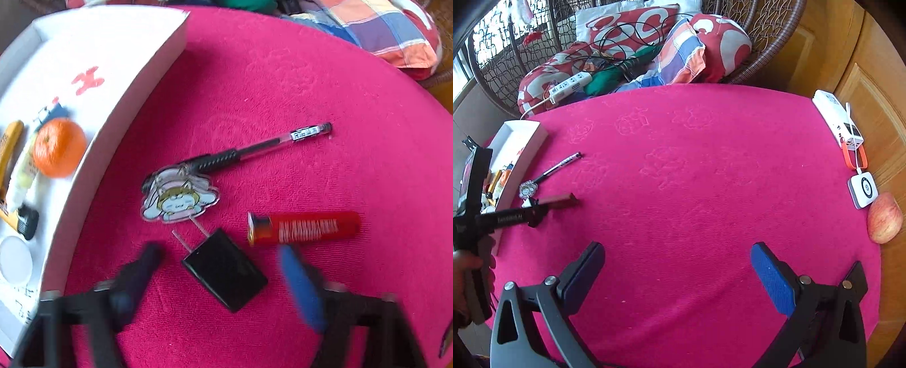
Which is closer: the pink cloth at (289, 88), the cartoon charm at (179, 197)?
The cartoon charm
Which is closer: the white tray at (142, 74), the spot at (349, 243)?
The white tray at (142, 74)
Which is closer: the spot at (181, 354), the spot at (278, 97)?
The spot at (181, 354)
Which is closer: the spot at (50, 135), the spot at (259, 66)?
The spot at (50, 135)
